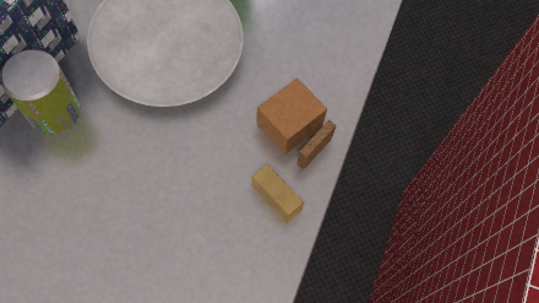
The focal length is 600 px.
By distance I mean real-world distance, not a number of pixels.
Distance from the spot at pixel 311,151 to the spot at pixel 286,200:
76 millimeters
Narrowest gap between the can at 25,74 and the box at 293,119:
254 millimeters
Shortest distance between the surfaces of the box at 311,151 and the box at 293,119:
12 millimeters
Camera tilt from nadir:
23°
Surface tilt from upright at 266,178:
89°
